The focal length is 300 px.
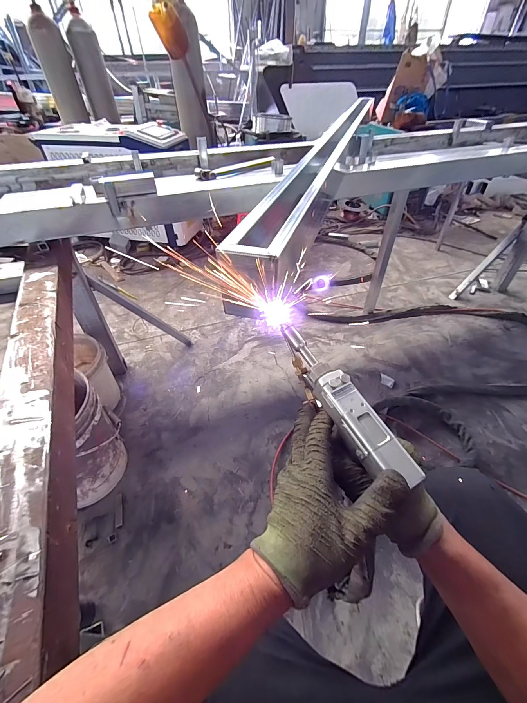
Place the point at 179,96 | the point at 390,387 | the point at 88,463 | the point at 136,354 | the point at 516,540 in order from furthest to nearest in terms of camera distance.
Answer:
the point at 179,96 → the point at 136,354 → the point at 390,387 → the point at 88,463 → the point at 516,540

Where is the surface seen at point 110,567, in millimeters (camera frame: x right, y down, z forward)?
(-430, 606, 837)

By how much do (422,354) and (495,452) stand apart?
0.507 m

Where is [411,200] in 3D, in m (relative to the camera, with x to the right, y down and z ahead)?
(1.155, -1.179, 2.325)

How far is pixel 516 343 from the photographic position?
57.24 inches

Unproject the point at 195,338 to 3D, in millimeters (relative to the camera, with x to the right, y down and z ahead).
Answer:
(-342, -66, 1488)

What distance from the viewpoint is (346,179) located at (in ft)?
7.471

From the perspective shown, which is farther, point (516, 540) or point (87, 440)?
point (87, 440)

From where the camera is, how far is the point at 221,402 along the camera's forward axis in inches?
48.08

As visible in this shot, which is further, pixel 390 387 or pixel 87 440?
pixel 390 387

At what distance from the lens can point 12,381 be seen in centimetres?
47.0

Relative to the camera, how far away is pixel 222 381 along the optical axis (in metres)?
1.294

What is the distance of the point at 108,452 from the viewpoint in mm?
915

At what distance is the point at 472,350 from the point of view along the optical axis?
1420mm

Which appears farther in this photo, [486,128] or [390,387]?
[486,128]

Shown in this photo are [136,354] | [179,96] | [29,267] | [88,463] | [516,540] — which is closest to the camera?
[516,540]

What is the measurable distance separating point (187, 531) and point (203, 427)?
353mm

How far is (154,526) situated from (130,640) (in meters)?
0.793

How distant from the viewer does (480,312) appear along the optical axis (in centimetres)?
163.2

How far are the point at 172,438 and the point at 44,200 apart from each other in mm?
826

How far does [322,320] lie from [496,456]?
90.2cm

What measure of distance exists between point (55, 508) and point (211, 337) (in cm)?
117.3

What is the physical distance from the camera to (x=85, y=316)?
1.092m
